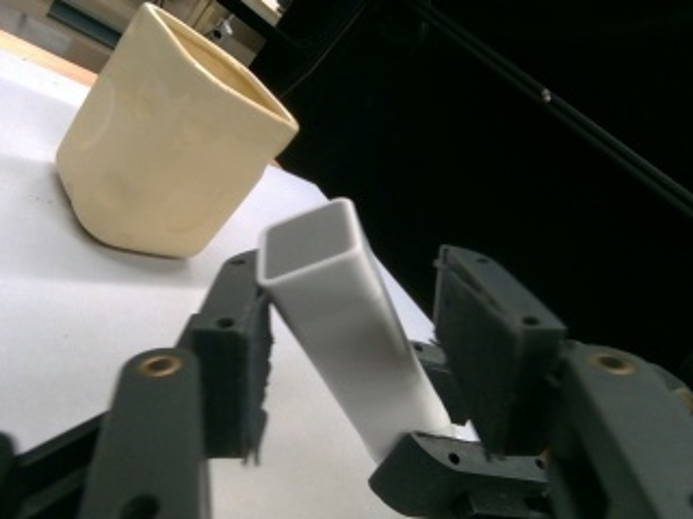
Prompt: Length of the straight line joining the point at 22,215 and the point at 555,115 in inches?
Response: roughly 48.0 inches

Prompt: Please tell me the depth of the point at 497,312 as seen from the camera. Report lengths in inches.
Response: roughly 3.1 inches

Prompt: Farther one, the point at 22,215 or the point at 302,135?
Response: the point at 302,135

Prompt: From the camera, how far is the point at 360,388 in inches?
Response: roughly 4.0 inches

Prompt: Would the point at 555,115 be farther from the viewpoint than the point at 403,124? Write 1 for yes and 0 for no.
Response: 0

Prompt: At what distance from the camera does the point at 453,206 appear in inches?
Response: roughly 53.4 inches

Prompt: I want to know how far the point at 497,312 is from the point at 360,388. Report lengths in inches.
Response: roughly 1.5 inches

